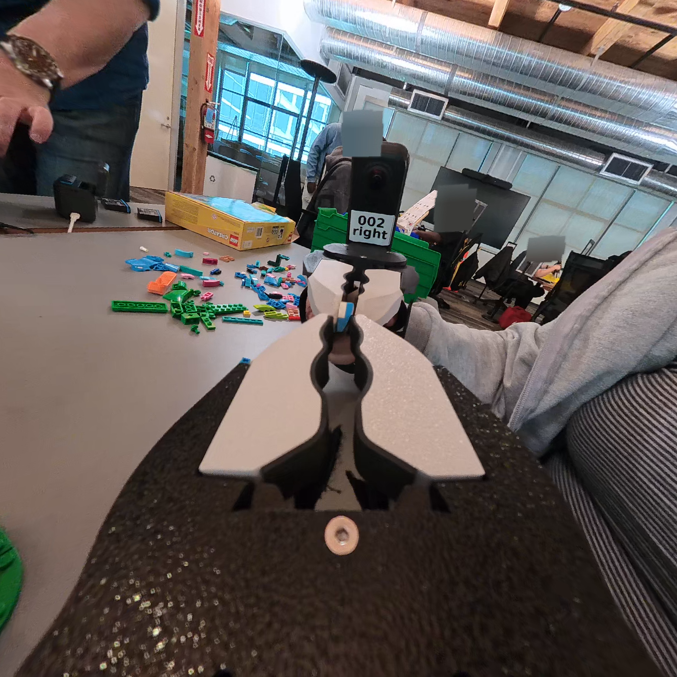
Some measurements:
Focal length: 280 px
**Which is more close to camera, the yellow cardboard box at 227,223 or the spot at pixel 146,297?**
Of the yellow cardboard box at 227,223 and the spot at pixel 146,297, the camera is closer to the spot at pixel 146,297.

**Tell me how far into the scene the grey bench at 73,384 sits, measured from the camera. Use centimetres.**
The camera sees the grey bench at 73,384 at a depth of 19.7 cm.

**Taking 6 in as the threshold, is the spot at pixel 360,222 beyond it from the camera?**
yes

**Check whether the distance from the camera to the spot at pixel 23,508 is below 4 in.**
no

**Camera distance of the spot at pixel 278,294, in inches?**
The spot at pixel 278,294 is at a depth of 17.5 in.

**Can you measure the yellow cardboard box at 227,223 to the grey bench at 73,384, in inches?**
The actual distance between the yellow cardboard box at 227,223 and the grey bench at 73,384 is close to 18.6 in.

